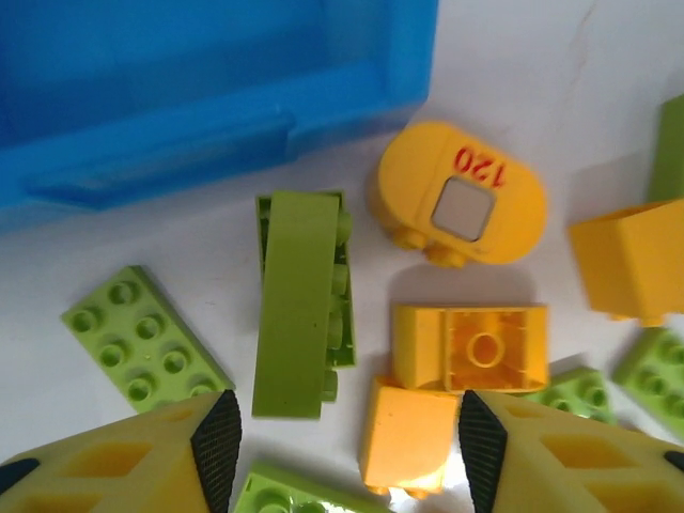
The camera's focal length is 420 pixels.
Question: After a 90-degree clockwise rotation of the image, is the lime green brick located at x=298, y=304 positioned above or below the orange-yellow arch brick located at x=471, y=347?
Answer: above

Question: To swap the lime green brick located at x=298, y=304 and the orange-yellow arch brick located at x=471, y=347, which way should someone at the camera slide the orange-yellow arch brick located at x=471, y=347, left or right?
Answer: left

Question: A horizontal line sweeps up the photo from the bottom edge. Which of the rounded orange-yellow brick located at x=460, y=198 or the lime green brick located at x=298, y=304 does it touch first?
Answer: the lime green brick

